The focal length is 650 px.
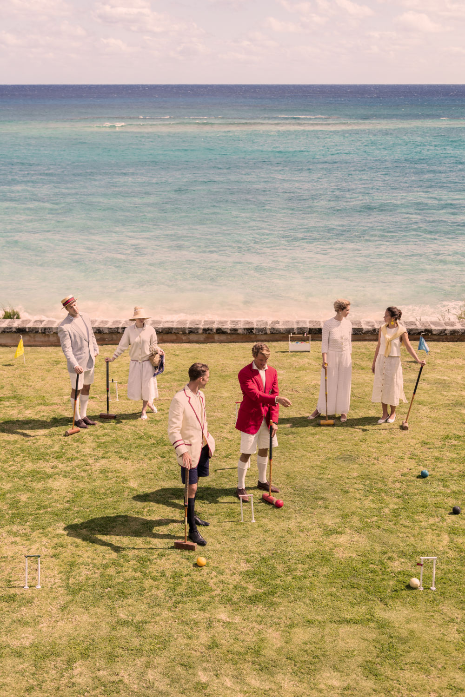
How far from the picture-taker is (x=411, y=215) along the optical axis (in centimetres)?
3325

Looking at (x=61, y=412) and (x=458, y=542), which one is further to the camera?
(x=61, y=412)

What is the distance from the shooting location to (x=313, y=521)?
25.1 feet

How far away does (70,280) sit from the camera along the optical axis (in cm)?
2294

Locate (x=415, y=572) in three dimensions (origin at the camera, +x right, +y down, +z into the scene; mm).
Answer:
(1877, 2296, 6664)

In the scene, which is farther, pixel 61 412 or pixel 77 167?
pixel 77 167

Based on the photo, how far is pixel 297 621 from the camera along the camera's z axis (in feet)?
19.7

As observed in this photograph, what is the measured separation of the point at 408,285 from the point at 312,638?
706 inches

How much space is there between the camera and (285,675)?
5410 millimetres

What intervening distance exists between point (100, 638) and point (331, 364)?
5.88 m

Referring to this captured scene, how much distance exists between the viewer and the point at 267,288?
2155 cm

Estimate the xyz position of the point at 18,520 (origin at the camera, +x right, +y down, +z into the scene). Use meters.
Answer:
(-2.51, 2.02, 7.64)

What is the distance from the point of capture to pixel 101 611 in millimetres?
6148

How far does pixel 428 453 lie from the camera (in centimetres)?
930

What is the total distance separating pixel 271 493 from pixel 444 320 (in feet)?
29.1

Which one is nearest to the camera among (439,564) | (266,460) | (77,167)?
(439,564)

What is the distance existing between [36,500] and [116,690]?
3.32 meters

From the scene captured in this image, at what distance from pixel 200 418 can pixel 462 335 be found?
29.4ft

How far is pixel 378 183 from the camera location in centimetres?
4259

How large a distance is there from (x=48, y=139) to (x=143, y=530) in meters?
70.8

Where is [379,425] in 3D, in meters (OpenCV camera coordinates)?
(2.33, 1.23, 10.33)

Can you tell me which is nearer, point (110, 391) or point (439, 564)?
point (439, 564)

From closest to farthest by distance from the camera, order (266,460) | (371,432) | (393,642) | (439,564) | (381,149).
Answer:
(393,642) → (439,564) → (266,460) → (371,432) → (381,149)
